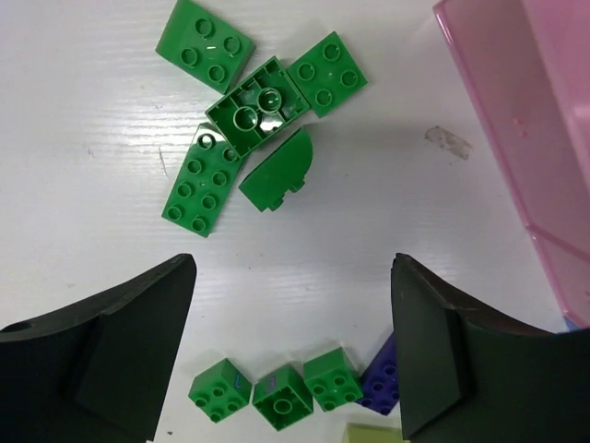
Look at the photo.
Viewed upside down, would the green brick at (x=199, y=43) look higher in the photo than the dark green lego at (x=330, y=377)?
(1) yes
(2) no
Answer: 2
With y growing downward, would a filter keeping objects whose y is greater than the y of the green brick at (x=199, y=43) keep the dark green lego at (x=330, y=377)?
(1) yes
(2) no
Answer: 1
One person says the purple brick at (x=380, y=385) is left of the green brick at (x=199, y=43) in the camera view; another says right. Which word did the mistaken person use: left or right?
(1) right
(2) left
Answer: 2
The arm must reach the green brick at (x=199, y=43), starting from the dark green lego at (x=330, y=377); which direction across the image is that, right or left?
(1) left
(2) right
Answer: 1
